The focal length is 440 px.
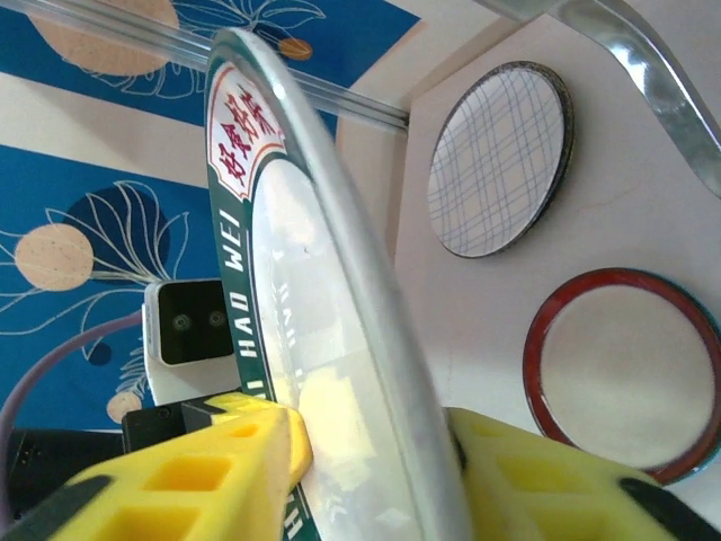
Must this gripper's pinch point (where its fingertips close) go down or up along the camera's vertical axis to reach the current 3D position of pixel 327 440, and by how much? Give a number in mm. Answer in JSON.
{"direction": "down", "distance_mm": 18}

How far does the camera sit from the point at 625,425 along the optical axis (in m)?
0.43

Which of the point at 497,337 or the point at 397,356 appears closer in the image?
the point at 397,356

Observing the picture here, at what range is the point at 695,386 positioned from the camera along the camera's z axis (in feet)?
1.24

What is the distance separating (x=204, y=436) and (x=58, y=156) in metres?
0.78

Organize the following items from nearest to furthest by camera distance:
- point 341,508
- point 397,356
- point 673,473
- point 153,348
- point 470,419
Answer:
1. point 397,356
2. point 470,419
3. point 341,508
4. point 153,348
5. point 673,473

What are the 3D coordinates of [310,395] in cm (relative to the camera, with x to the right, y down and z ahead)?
(-1.5, 3.9, 14.0)

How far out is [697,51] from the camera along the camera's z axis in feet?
1.38

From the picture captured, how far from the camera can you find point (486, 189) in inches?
24.07

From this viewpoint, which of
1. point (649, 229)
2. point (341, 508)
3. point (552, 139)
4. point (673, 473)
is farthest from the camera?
point (552, 139)

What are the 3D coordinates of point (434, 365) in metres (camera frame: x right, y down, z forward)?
(0.121, 0.152, 0.708)

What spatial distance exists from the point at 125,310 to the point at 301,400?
2.174 ft

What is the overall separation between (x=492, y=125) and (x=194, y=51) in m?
0.52

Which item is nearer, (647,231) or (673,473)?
(673,473)

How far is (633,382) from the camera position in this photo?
426 mm

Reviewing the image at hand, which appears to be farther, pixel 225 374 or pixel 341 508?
pixel 225 374

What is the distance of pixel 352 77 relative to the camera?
0.84m

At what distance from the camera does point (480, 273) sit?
64.4 centimetres

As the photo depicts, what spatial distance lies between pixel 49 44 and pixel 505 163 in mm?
715

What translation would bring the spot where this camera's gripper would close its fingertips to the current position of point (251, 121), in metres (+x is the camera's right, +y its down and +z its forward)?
(-0.028, -0.071, 0.015)

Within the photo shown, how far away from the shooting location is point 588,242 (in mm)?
495

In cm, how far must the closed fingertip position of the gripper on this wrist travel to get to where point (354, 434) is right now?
2.3

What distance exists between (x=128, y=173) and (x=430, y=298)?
1.775 ft

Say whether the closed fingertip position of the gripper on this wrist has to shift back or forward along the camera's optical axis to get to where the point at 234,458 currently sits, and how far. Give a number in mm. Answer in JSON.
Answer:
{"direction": "back", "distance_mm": 25}

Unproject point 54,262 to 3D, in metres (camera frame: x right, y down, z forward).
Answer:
(-0.465, -0.013, 0.672)

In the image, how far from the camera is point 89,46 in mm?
707
